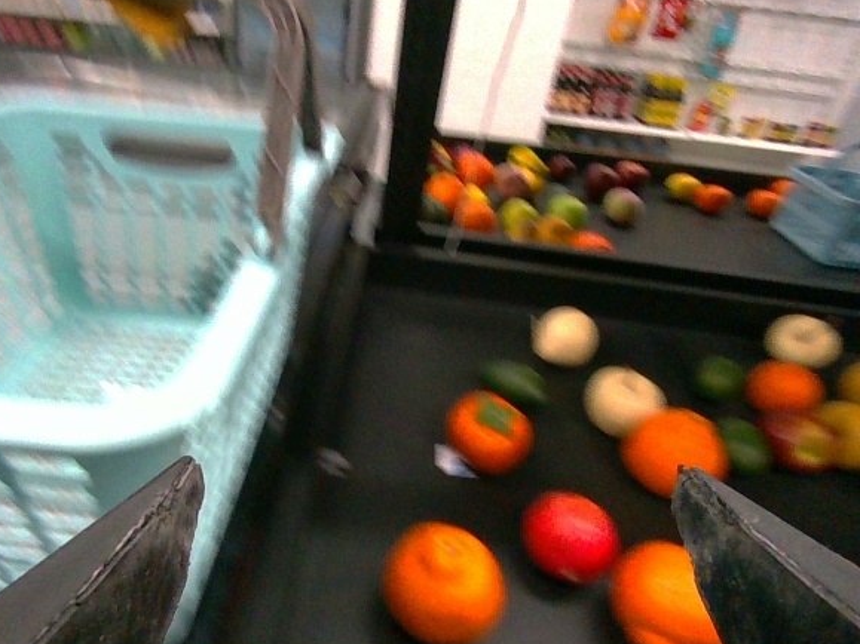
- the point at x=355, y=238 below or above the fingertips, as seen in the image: above
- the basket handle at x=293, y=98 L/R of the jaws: left
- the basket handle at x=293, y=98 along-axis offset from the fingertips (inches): 8
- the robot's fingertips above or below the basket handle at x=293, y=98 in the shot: below
